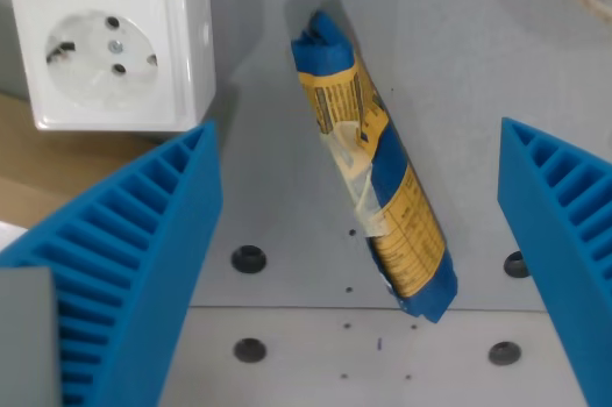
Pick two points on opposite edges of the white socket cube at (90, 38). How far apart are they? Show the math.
True span: about 6.9 cm
Edge pixels: (20, 38), (211, 38)
Span in the image = 211 - 20 = 191 px
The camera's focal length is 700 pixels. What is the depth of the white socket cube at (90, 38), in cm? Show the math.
Distance from the camera = focal length * true span / span in the image = 700 * 6.9 / 191 = 25.3 cm
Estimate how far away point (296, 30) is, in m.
0.302
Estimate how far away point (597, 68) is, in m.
0.315
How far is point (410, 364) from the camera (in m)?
0.390
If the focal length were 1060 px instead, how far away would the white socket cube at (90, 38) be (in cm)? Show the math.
Distance from the camera = focal length * true span / span in the image = 1060 * 6.9 / 191 = 38.3 cm
